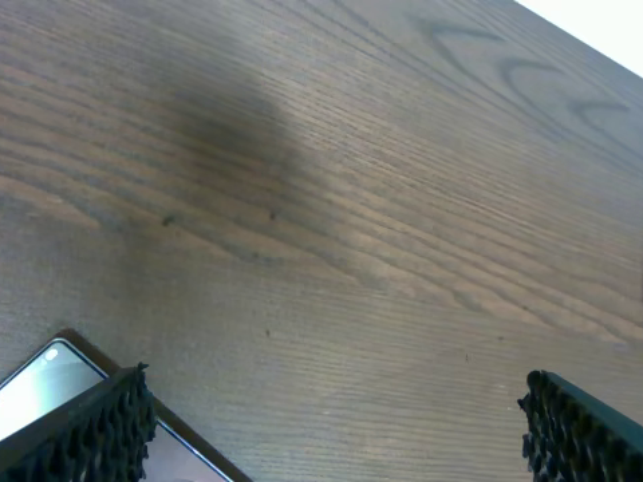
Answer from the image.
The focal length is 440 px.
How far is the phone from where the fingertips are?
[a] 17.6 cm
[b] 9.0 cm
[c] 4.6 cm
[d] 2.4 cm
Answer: [a] 17.6 cm
